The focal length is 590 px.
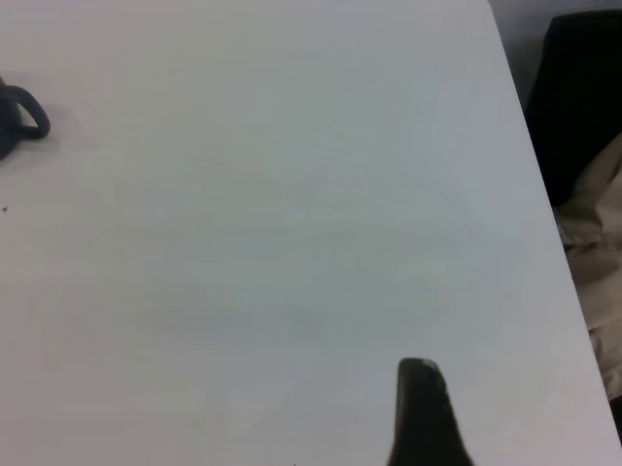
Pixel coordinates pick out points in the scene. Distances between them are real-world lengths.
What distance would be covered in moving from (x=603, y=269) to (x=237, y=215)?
44.1 centimetres

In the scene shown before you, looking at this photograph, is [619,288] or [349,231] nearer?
[349,231]

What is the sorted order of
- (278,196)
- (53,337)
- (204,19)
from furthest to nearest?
(204,19), (278,196), (53,337)

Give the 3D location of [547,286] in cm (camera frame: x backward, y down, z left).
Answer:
(-52.0, 4.3, -21.1)

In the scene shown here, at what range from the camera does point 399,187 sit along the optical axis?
1.852 feet

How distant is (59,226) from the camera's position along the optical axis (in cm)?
52.6

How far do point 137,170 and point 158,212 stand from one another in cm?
5.2

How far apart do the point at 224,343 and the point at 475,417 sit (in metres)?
0.206

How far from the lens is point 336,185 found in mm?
561

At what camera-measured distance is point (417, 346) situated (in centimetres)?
48.7

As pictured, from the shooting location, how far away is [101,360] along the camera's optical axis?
46.9cm

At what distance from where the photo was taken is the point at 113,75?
61.3 cm

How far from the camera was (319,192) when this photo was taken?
557 mm

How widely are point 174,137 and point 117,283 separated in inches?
6.34

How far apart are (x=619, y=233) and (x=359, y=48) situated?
0.380m

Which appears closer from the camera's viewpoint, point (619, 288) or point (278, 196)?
point (278, 196)

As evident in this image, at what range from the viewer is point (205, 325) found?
48.7cm

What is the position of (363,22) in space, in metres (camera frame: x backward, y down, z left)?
(-0.672, -0.244, -0.066)

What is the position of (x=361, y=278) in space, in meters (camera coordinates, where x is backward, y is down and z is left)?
(-0.515, 0.035, -0.048)

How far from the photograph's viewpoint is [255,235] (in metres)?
0.531

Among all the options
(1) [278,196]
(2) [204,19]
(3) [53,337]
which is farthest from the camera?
(2) [204,19]

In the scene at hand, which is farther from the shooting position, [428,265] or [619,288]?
[619,288]

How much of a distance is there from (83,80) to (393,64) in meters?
0.324
